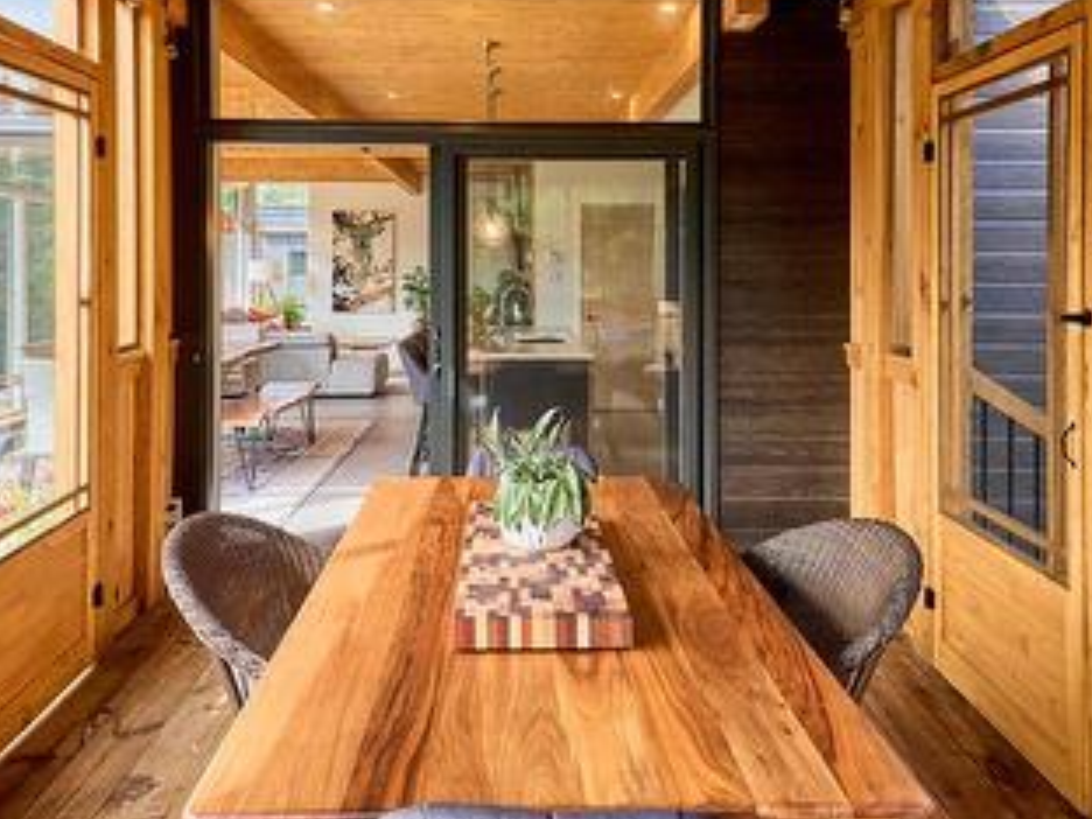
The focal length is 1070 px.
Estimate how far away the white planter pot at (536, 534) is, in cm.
216.4
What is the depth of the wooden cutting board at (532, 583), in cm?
181.8
